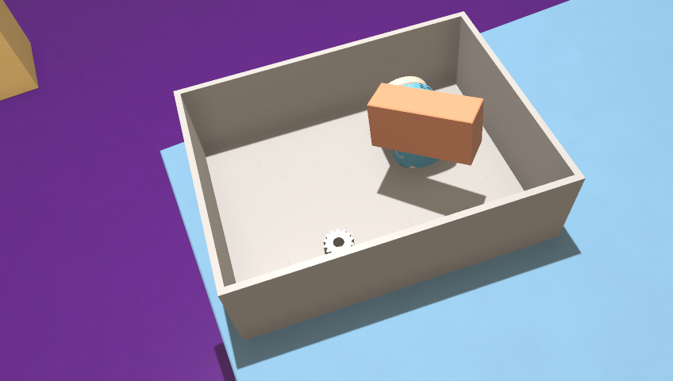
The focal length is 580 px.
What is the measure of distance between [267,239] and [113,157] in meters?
1.088

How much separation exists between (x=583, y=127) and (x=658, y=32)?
243 mm

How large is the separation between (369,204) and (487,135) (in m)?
0.199

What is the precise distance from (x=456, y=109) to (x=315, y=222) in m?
0.234

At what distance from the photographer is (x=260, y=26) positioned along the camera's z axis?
1950 millimetres

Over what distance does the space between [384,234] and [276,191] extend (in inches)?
6.26

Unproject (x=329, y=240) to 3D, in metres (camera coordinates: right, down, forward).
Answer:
(-0.008, 0.062, 0.710)

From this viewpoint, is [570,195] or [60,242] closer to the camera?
[570,195]

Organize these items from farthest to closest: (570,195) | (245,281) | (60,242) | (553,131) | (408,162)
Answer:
(60,242) → (553,131) → (408,162) → (570,195) → (245,281)

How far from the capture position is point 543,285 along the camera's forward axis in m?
0.678

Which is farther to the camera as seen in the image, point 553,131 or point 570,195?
point 553,131

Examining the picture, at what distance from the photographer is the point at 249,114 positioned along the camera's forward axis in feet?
2.627

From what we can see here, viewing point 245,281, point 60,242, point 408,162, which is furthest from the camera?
point 60,242

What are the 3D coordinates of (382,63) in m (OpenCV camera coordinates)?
(0.064, -0.176, 0.803)

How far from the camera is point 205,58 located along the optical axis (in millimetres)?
1879

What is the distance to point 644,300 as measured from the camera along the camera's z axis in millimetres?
658

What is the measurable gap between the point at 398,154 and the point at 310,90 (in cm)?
15.9

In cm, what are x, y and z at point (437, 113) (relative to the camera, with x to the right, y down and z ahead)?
(11.0, -8.3, 63.3)

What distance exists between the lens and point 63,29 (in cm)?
202.0

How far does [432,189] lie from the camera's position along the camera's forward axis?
76.4 cm

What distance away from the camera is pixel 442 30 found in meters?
0.790

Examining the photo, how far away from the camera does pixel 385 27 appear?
1900mm
